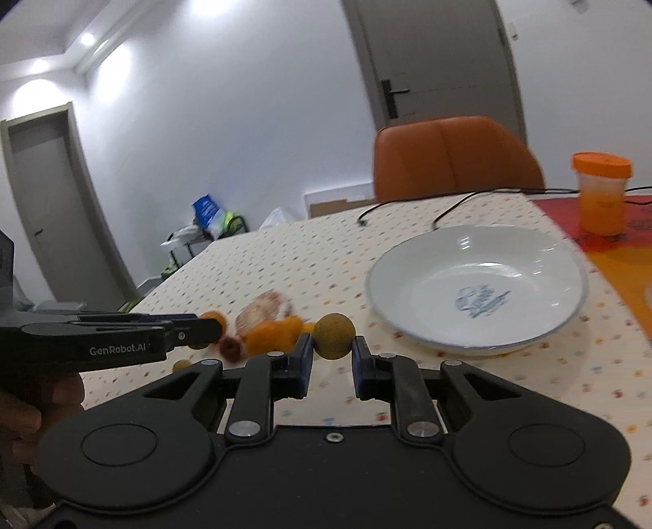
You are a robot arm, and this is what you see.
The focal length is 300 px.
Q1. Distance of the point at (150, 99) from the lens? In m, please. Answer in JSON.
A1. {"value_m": 1.70}

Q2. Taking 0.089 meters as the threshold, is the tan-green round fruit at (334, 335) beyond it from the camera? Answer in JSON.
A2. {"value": true}

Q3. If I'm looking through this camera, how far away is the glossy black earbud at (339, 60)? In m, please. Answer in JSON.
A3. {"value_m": null}

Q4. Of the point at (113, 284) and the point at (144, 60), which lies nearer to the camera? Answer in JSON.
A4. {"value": "point at (144, 60)"}

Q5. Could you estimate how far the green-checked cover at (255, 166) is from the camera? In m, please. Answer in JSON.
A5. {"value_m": null}

